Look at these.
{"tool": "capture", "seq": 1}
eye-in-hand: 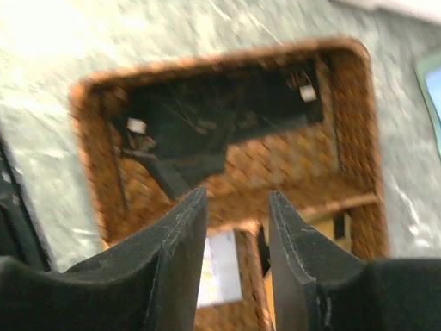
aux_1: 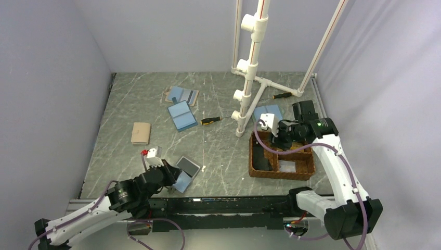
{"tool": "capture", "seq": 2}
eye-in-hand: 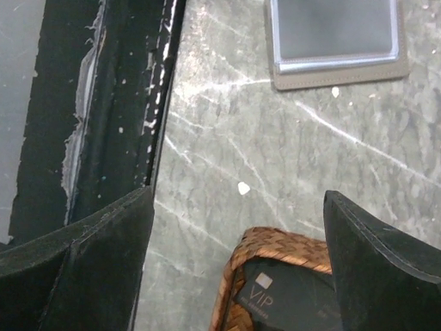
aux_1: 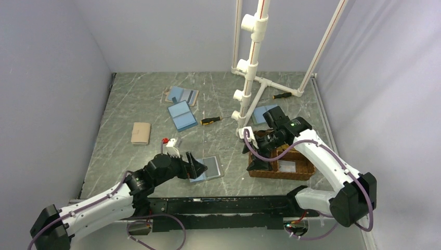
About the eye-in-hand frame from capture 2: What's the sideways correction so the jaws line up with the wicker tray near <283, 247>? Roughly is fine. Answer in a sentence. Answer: For the fingers to line up with the wicker tray near <283, 247>, the hand should shift 3 cm to the right.
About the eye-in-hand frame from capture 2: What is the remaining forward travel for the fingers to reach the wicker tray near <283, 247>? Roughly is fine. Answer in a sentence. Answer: Counting only the direction the gripper points, the wicker tray near <283, 247> is ahead of the jaw tips by 3 cm.
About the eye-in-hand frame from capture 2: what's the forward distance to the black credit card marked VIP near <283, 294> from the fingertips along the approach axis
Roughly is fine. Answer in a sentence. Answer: For the fingertips to be even with the black credit card marked VIP near <283, 294>, the arm must advance 2 cm.
